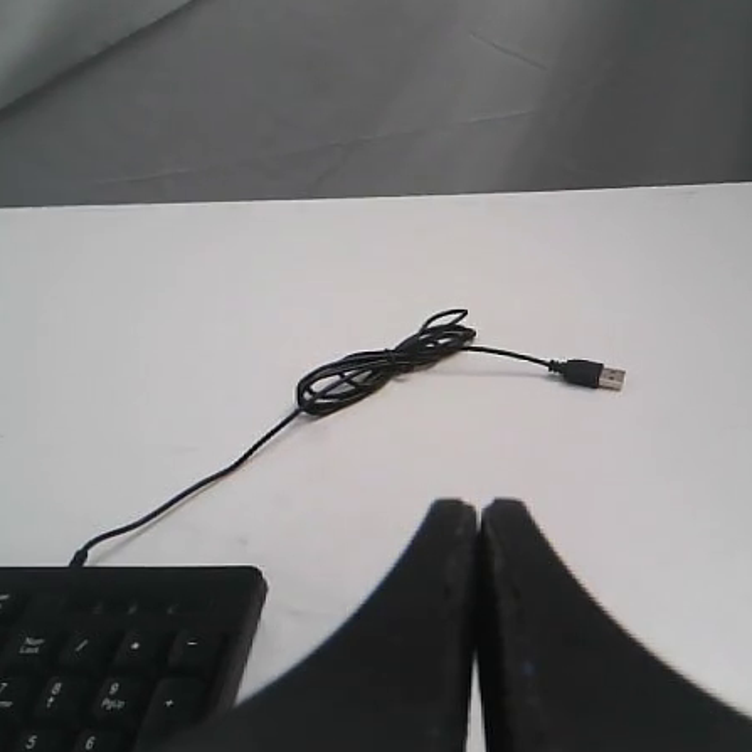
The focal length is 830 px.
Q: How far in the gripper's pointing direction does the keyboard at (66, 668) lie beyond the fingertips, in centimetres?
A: 12.5 centimetres
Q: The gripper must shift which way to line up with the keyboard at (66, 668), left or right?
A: left
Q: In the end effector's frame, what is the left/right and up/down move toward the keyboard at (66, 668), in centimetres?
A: 13.2 centimetres to the left; 11.4 centimetres down
